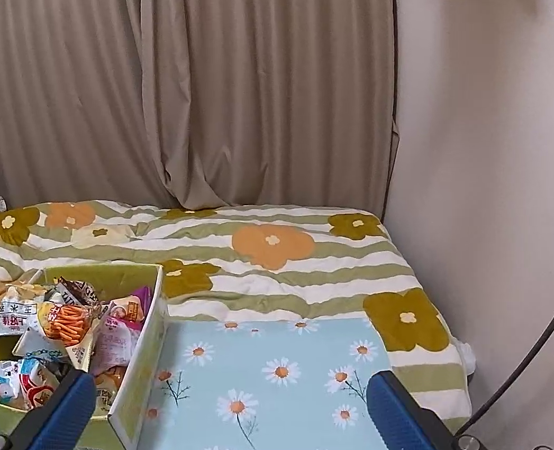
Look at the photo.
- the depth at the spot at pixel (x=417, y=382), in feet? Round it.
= 2
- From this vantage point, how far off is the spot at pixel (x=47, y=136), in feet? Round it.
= 4
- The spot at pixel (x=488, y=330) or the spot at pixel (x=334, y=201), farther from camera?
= spot at pixel (x=334, y=201)
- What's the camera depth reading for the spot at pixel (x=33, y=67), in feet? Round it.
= 4
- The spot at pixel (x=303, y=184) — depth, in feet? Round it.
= 5
